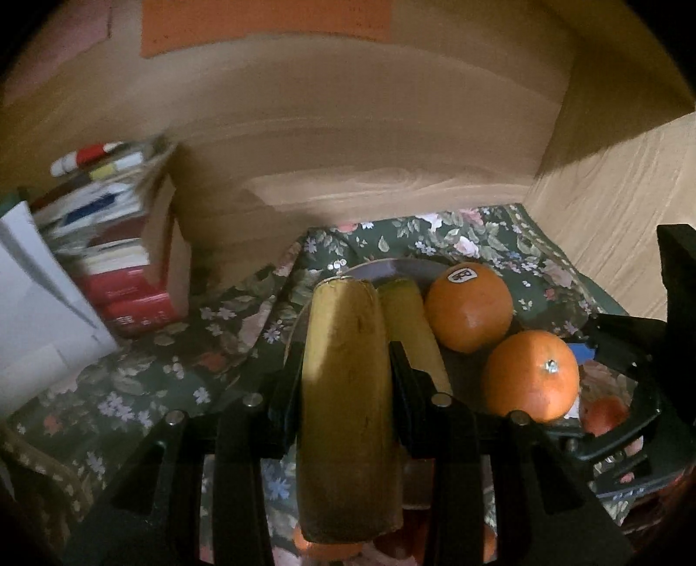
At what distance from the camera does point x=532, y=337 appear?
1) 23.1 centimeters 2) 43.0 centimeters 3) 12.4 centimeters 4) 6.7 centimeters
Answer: 3
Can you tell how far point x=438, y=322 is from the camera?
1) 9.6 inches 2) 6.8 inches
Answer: 2
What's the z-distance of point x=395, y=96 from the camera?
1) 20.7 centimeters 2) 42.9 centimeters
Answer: 1
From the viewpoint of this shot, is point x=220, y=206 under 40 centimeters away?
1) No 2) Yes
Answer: 2
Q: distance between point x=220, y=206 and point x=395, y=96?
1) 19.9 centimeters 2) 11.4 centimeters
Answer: 1
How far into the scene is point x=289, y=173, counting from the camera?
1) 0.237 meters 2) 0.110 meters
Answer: 1
